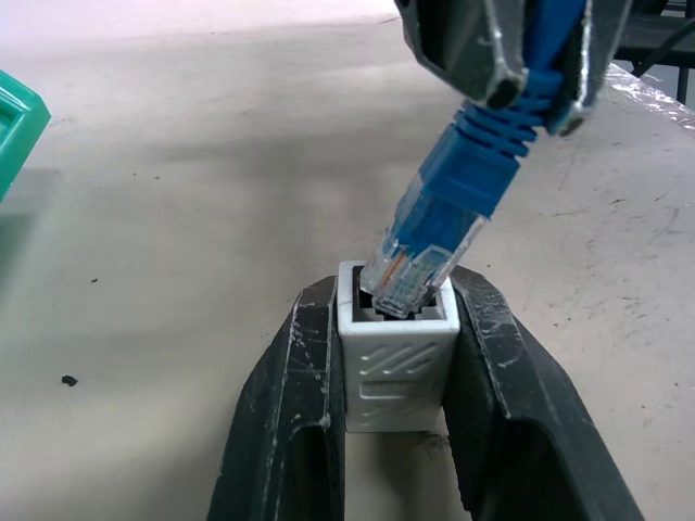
Depth reading at the white coupler at (395,358)? Round it.

8 cm.

Depth reading at the spot at pixel (100,291)? Round it.

12 cm.

Depth reading at the spot at pixel (408,482)? Round it.

8 cm.

Depth reading at the spot at pixel (569,286)? Round it.

11 cm.

Depth reading at the spot at pixel (620,202)? Round it.

14 cm.

Depth reading at the spot at pixel (21,350)? Round it.

10 cm.

Give an estimate of the distance between the white coupler at (395,358) and the spot at pixel (100,291). Round it.

9 cm.

